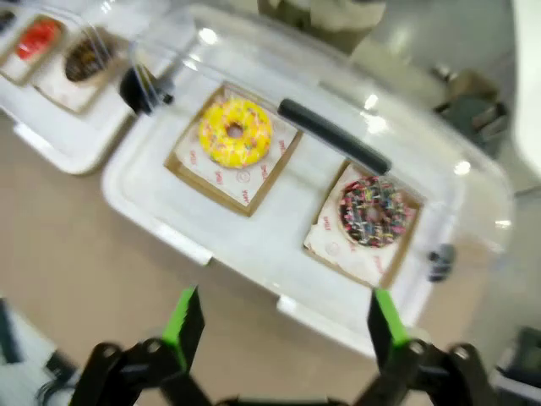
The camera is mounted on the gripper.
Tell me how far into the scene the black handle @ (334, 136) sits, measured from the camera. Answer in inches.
8.3 inches.
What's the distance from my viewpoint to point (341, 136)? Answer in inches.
8.3 inches.
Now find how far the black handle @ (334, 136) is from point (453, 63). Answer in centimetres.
193.0 centimetres.
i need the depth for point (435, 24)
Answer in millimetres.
1466 millimetres.
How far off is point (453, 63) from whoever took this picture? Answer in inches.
60.3 inches.
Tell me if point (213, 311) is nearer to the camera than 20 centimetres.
No.
